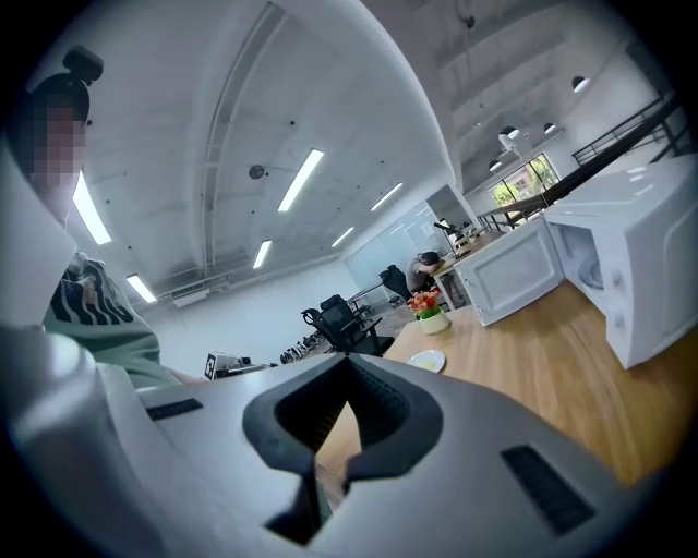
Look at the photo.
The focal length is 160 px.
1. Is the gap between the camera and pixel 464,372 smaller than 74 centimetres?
yep
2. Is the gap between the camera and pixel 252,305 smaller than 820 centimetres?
yep
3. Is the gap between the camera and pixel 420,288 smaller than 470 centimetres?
yep
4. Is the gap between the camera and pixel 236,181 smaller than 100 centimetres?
nope
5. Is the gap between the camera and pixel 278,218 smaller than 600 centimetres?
yep
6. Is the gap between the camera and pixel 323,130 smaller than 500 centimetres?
yep
